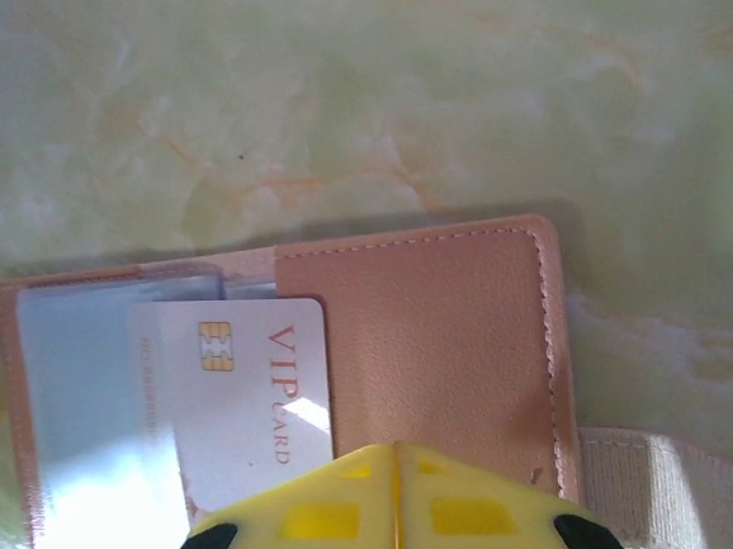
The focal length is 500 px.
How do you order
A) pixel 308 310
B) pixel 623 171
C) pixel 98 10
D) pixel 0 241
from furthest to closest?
1. pixel 0 241
2. pixel 98 10
3. pixel 308 310
4. pixel 623 171

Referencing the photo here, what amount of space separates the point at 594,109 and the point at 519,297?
0.04m

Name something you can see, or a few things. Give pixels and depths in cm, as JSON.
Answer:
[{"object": "white VIP card", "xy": [249, 398], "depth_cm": 12.1}, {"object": "open card holder", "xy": [420, 335], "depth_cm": 10.4}]

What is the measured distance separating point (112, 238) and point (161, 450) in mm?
59

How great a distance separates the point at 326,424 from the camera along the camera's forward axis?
0.11 metres

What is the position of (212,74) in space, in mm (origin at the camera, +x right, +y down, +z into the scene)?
(-38, -49, 122)

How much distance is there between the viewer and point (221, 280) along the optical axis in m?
0.12

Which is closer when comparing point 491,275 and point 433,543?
point 433,543

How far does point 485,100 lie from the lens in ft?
0.32

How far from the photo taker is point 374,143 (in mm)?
107

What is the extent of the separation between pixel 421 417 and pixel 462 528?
0.03 m

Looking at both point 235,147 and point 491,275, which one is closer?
point 491,275

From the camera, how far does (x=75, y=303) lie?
0.14 metres

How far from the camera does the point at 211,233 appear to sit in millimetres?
125

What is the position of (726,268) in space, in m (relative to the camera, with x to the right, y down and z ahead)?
(0.062, -0.001, 0.082)

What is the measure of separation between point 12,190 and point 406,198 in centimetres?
12.8

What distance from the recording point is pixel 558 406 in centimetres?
9.4

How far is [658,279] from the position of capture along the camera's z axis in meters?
0.09
